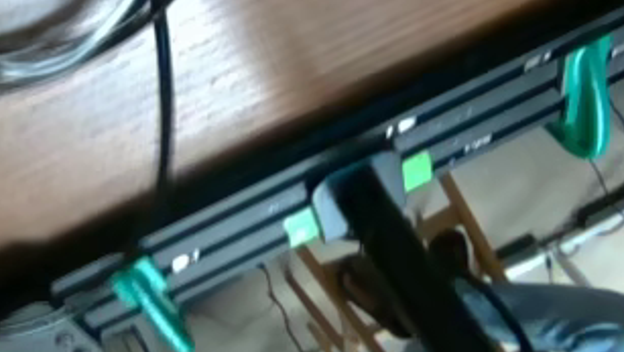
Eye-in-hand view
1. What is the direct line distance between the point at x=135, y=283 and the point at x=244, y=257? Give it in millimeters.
approx 58 mm
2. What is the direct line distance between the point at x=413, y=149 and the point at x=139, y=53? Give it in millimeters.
approx 143 mm
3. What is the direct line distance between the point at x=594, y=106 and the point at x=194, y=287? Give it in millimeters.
approx 216 mm
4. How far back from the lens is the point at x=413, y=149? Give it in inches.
12.8 in or so.
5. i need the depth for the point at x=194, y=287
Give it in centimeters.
It's roughly 33.2 cm from the lens.
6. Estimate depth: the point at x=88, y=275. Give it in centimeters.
About 29.1 cm.
